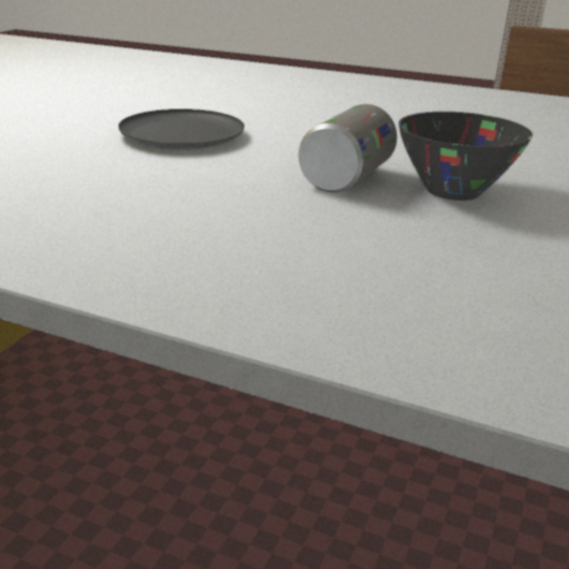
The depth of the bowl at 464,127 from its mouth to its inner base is 6.5 centimeters.
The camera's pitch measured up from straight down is 63 deg.
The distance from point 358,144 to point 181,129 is 30.8 centimeters.
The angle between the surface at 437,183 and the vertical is 34 deg.
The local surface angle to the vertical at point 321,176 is 0 deg.
